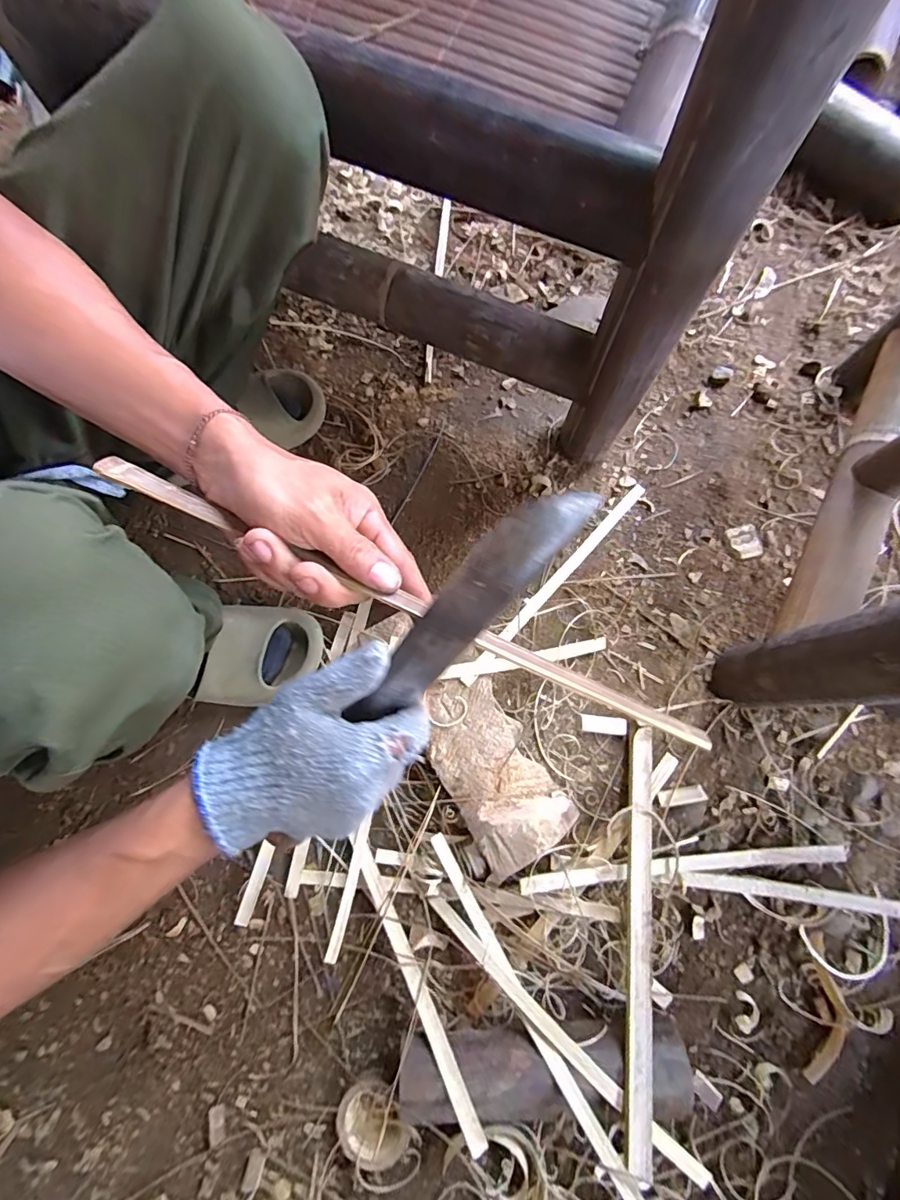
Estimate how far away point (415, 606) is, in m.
0.288
